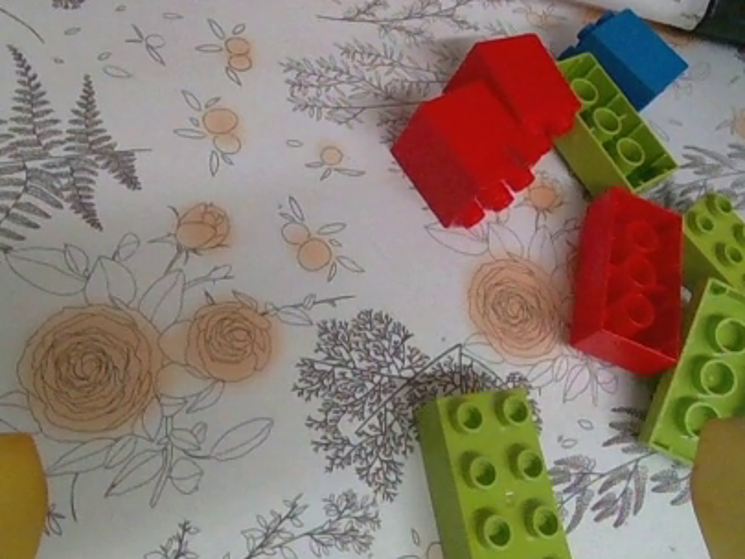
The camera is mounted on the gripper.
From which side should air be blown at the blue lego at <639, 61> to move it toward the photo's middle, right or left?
right
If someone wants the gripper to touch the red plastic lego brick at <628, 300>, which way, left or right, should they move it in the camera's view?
right
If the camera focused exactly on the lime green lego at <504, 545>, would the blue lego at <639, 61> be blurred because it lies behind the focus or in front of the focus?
behind the focus
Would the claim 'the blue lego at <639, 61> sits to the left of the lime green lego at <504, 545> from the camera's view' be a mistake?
yes
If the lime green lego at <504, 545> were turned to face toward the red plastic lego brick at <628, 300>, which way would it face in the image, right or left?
right
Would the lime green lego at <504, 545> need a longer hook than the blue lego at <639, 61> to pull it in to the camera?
no
